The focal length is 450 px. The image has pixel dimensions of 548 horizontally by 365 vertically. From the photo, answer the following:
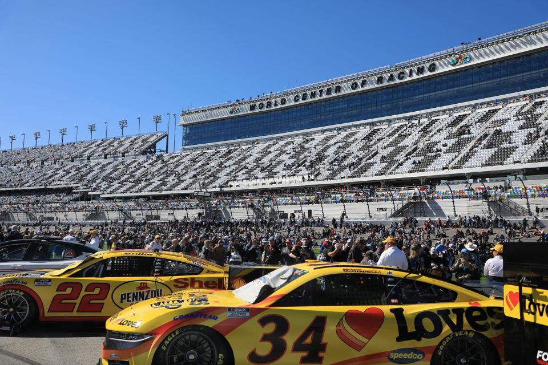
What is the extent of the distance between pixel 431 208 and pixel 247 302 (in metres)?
33.0

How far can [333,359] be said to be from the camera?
4504mm

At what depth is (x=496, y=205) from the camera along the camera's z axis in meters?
32.4

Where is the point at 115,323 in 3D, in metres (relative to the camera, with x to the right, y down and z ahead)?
(-1.63, 1.45, 4.64)

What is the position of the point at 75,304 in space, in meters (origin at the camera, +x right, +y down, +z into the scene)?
(-2.99, 1.83, 6.79)

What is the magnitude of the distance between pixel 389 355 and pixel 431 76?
5828 centimetres

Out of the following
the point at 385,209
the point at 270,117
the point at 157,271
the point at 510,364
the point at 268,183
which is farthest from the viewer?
the point at 270,117

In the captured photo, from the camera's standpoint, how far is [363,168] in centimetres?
4822

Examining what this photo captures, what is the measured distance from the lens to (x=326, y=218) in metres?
39.9

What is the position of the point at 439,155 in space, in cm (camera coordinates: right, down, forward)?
(1628, -266, 4434)

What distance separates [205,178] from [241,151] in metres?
9.31

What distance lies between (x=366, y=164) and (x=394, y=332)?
4521 centimetres

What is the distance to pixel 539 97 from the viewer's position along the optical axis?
157 ft

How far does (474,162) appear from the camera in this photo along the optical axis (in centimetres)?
4044

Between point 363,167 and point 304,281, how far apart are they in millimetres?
44707

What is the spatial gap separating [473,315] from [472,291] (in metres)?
0.33

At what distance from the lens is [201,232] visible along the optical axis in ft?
88.2

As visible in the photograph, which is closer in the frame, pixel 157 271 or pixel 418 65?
pixel 157 271

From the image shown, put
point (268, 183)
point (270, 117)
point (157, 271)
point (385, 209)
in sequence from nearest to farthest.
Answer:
point (157, 271), point (385, 209), point (268, 183), point (270, 117)

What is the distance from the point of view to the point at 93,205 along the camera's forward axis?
5484cm

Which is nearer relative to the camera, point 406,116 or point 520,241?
point 520,241

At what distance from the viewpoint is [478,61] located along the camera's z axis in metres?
53.3

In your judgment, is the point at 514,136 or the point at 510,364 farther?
the point at 514,136
